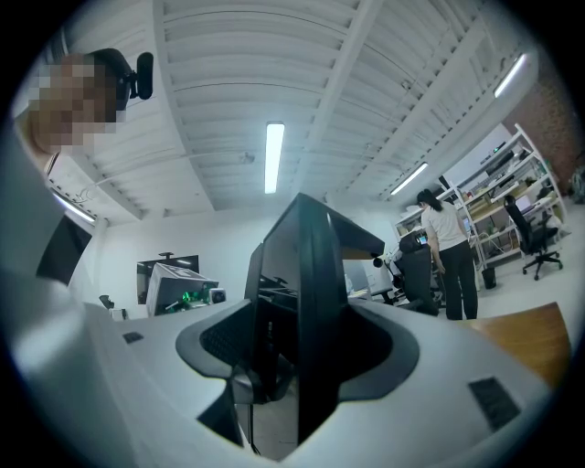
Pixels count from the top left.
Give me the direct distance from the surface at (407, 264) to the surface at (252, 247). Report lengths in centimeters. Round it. 241 cm
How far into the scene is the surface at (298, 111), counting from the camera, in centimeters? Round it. 141 cm
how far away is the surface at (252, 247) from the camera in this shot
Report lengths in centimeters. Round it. 258 cm
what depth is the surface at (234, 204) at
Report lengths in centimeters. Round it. 283 cm
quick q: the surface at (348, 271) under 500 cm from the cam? yep
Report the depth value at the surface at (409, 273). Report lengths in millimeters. 1062 mm
